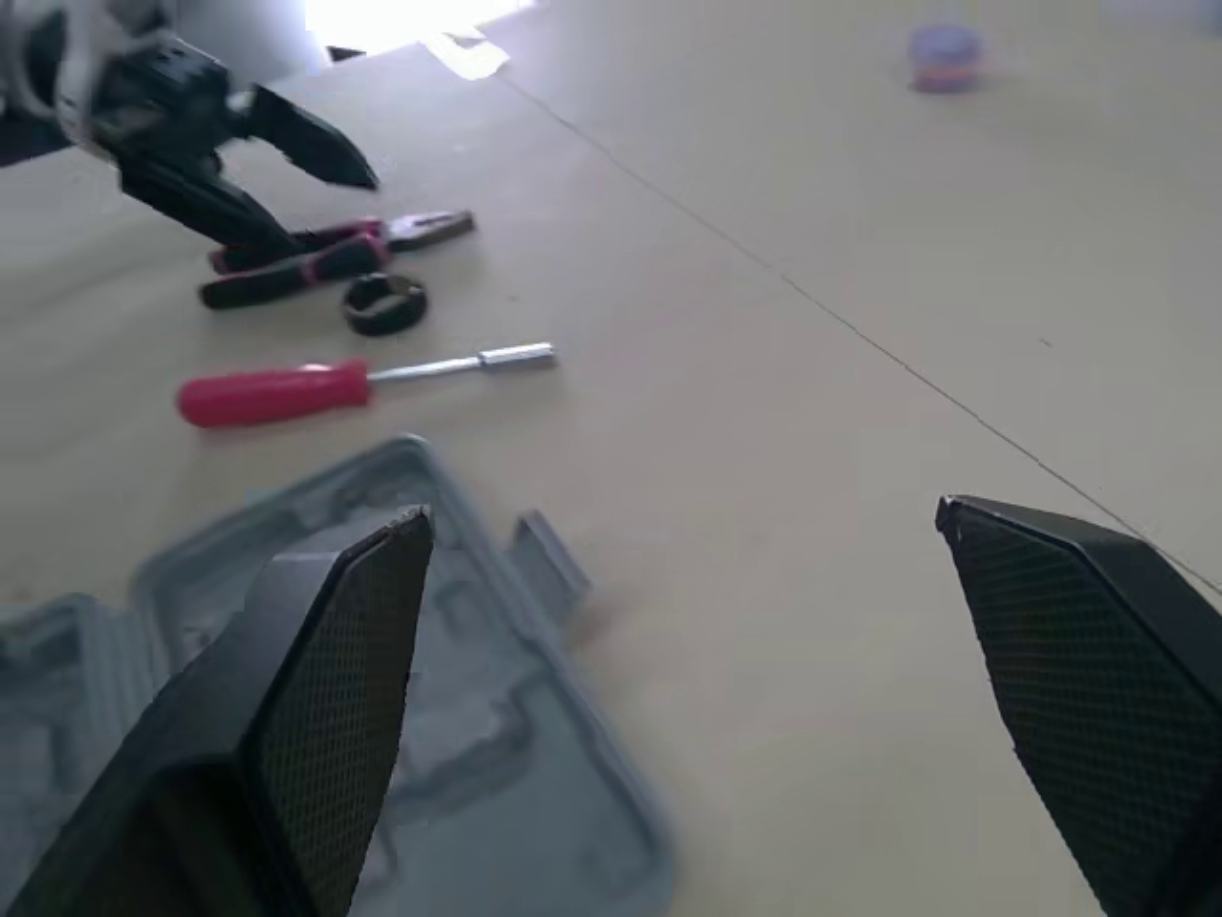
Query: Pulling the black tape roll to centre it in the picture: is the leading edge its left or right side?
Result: right
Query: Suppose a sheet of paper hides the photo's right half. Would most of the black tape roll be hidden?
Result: no
